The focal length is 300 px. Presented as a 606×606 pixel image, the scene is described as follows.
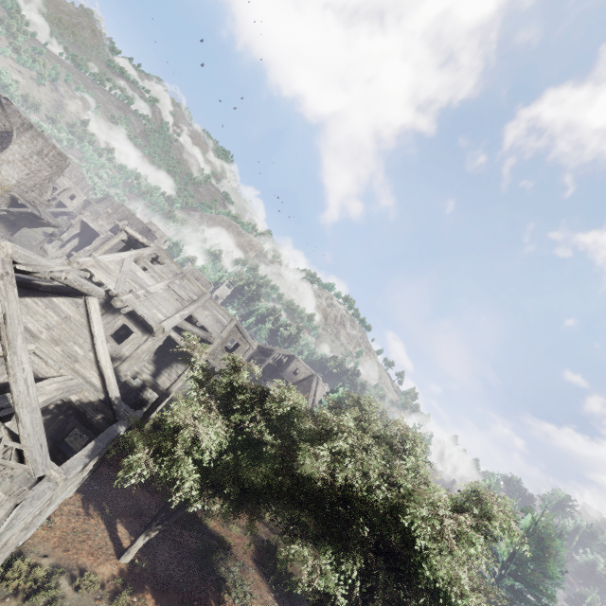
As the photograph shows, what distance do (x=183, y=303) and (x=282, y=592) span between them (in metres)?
14.7

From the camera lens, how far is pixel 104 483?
1323 centimetres

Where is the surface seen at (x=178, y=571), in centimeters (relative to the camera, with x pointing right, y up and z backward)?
(-435, -939, -1059)

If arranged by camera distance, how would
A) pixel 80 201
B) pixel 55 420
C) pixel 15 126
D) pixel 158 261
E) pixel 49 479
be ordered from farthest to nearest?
pixel 80 201
pixel 15 126
pixel 158 261
pixel 55 420
pixel 49 479

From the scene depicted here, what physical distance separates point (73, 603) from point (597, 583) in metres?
97.7

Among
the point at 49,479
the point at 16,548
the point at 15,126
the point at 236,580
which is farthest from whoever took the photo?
the point at 15,126

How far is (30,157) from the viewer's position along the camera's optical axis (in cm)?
2409

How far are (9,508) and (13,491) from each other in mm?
888

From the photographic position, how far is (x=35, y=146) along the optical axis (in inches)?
952

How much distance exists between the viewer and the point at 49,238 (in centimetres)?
3041

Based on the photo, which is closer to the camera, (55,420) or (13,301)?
(13,301)

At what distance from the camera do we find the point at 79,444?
48.6 ft

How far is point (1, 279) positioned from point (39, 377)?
5.64 m

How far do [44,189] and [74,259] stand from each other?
19.8 metres

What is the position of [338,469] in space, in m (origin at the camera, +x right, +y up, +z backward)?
(0.97, -4.54, -8.28)

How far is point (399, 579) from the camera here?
324 inches

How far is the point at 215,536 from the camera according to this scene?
1428cm

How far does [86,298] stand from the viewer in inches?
457

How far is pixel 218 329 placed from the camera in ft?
61.9

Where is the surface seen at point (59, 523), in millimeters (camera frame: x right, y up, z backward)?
(-8154, -7362, -10133)

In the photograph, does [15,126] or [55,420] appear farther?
[15,126]

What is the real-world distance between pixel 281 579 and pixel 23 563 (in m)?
9.96

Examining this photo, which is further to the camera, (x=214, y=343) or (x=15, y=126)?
(x=15, y=126)
